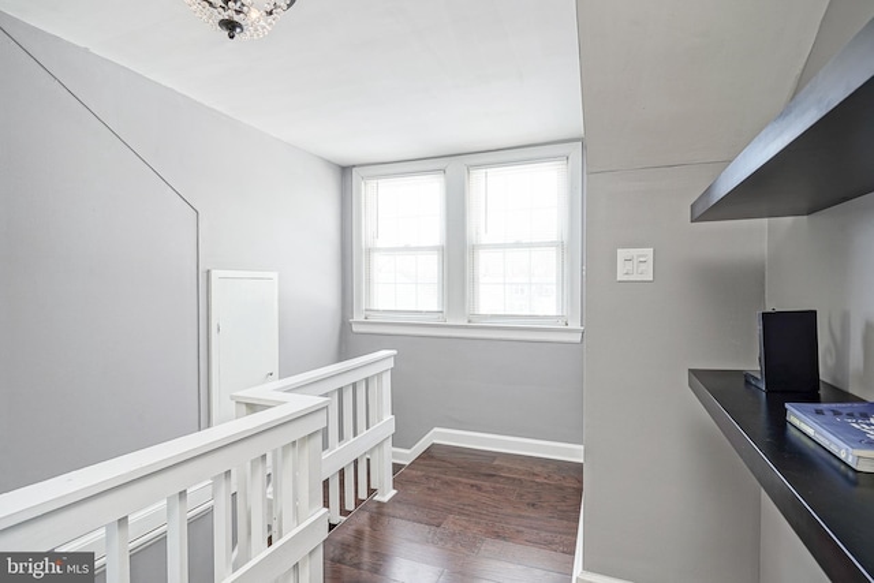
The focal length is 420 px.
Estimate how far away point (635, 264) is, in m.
1.541
